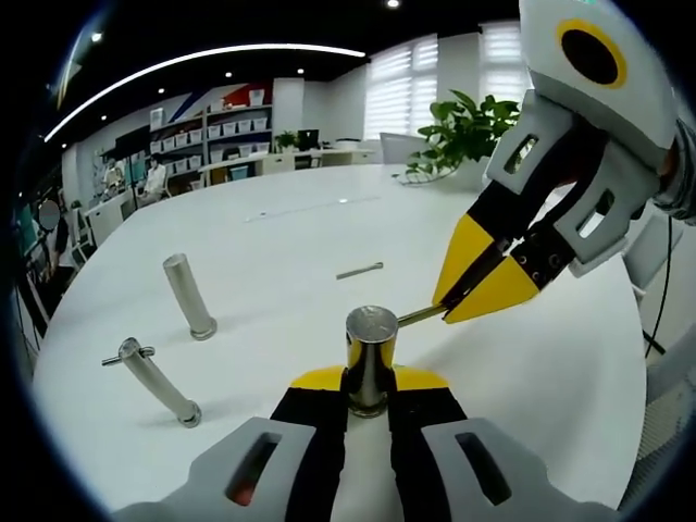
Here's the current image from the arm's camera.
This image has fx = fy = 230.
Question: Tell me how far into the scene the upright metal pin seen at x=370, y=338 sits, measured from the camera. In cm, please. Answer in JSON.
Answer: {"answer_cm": 8.0}

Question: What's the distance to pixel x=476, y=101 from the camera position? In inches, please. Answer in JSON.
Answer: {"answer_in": 74.6}

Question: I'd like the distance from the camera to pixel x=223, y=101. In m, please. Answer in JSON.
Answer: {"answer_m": 3.205}

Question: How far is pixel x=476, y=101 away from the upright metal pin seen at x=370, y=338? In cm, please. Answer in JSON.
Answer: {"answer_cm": 293.8}

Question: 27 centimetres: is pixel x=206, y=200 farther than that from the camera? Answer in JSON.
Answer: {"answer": true}

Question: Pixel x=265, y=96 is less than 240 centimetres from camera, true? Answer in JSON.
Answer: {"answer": false}

